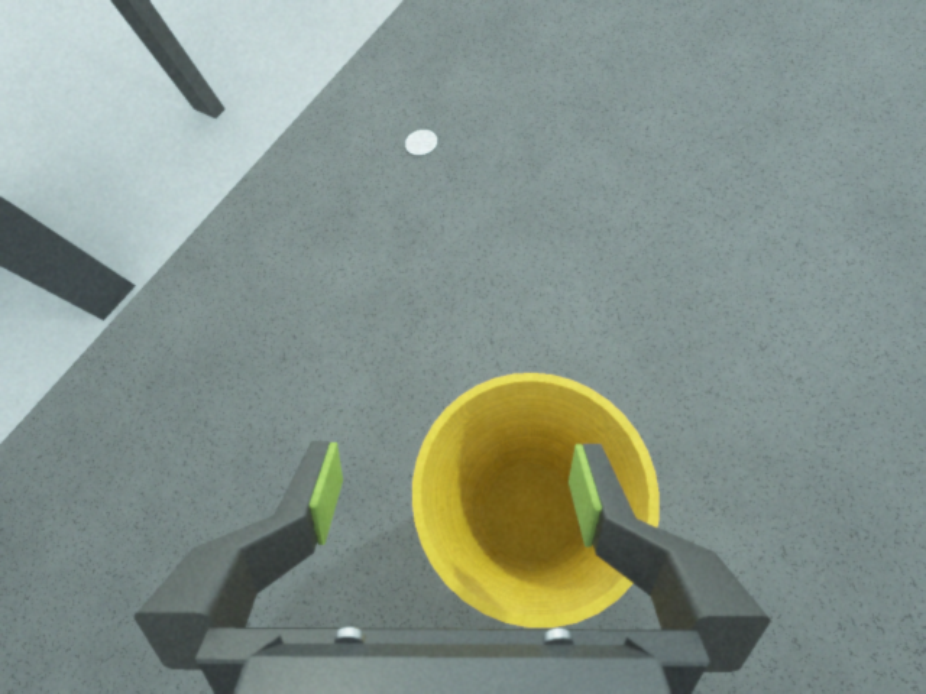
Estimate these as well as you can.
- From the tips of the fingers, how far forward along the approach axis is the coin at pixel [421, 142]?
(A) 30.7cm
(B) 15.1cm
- A
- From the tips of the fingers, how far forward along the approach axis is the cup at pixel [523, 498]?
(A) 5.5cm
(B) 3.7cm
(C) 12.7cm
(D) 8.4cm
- D
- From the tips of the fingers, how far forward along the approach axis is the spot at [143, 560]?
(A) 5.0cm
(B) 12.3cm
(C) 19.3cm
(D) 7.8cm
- D
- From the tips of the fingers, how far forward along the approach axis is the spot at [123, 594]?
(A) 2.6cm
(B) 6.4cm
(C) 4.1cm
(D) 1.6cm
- B
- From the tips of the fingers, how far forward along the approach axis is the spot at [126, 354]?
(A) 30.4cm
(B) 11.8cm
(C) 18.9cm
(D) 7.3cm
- C
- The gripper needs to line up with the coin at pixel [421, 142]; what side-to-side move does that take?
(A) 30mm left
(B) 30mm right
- A
